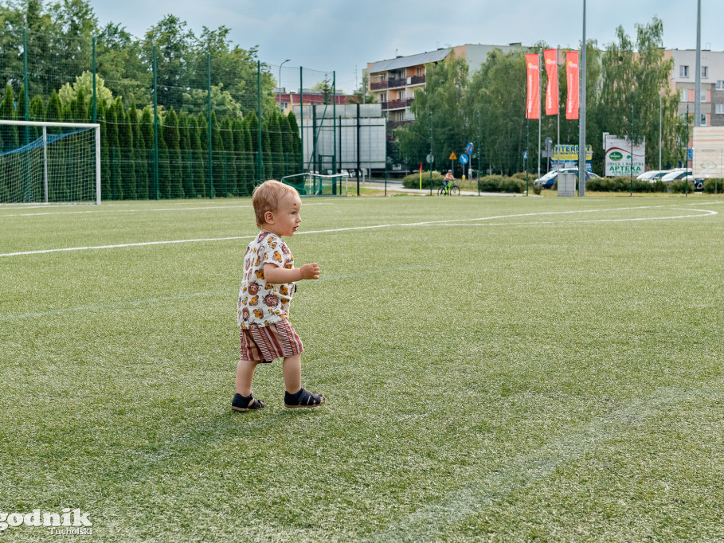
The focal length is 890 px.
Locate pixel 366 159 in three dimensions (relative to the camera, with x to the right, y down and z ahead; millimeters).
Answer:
(199, -4673, 37314)

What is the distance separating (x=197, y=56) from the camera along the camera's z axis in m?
35.8

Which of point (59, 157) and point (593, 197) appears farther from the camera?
point (593, 197)

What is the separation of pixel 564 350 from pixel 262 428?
1.80 m

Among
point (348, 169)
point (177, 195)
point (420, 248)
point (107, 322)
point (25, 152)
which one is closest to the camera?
point (107, 322)

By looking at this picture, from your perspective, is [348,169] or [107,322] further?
[348,169]

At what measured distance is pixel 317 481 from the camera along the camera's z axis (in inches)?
98.9

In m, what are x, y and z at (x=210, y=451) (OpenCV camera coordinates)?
(-0.48, 0.57, 2.81)

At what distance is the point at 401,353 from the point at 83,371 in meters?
1.47

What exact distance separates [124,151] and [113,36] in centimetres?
3281

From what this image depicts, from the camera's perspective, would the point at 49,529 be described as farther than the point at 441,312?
No

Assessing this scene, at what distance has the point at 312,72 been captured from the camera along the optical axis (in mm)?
35645

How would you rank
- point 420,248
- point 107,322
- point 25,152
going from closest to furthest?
point 107,322 < point 420,248 < point 25,152

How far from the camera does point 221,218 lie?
16782 mm

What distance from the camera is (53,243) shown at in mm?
10768

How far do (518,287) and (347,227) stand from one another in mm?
7591

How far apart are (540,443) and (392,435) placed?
480mm

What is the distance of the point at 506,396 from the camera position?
347cm

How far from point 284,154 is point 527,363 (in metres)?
32.8

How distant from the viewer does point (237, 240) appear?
1128 centimetres

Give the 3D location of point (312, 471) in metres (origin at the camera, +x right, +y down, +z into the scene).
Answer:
(-0.14, 0.58, 2.60)

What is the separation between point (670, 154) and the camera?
6501cm

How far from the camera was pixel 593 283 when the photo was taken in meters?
6.76
